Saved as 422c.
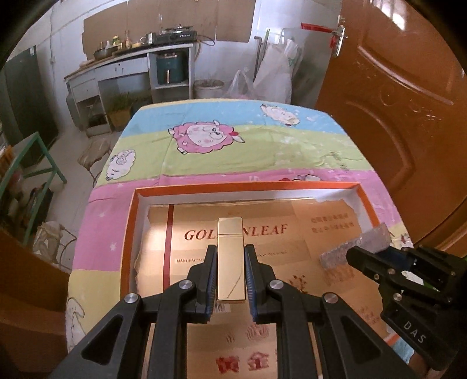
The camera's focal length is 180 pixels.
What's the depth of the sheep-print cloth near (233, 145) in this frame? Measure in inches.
I'd say 11.3 inches.
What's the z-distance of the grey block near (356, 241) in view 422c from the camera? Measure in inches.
I'd estimate 5.0 inches.
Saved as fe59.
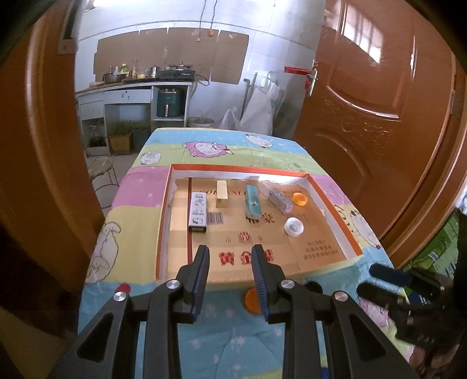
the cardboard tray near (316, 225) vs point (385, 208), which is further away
Point (385, 208).
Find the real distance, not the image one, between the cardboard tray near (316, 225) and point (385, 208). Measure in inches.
17.7 inches or so.
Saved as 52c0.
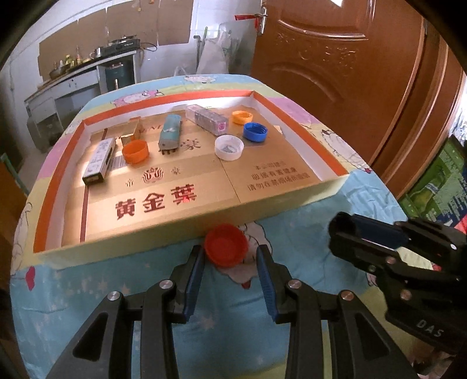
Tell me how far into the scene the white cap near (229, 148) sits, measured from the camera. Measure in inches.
Close to 7.4 inches.
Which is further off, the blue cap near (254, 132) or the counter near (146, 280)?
The blue cap is farther.
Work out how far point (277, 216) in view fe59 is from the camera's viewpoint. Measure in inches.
I'd say 11.7 inches.
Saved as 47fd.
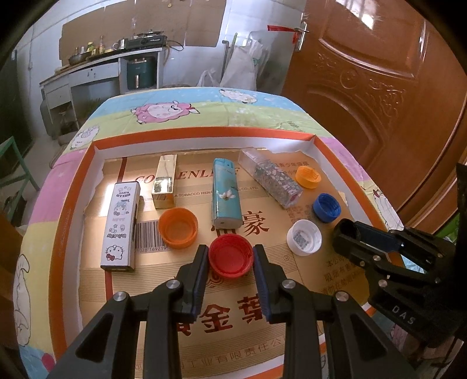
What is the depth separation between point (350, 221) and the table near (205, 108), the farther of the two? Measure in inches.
Around 6.1 inches, I think.
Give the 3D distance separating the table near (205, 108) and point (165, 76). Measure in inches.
Around 64.1 inches.
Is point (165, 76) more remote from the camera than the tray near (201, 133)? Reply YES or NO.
YES
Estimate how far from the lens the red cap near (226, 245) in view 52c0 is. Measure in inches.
It's about 4.8 inches away.
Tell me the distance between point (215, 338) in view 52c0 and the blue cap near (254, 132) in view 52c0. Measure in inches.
I'd say 8.9 inches.
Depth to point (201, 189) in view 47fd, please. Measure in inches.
6.6 inches from the camera.
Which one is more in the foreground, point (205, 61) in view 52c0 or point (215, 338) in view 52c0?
Point (215, 338) in view 52c0 is closest.
